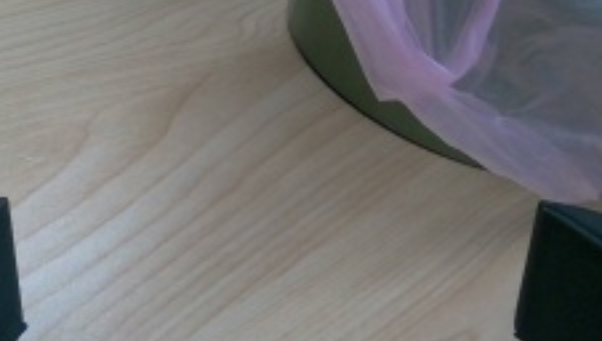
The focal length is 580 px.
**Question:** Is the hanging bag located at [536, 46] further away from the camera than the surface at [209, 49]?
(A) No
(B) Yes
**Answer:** A

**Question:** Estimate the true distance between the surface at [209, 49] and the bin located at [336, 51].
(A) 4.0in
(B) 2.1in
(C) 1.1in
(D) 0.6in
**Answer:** B

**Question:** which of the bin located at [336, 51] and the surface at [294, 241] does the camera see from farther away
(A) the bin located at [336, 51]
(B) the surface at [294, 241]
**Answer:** A

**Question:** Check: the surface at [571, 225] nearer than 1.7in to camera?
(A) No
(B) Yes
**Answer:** A

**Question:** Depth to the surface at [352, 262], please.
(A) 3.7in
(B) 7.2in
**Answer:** B

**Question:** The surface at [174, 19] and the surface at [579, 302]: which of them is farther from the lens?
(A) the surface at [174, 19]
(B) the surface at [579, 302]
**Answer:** A

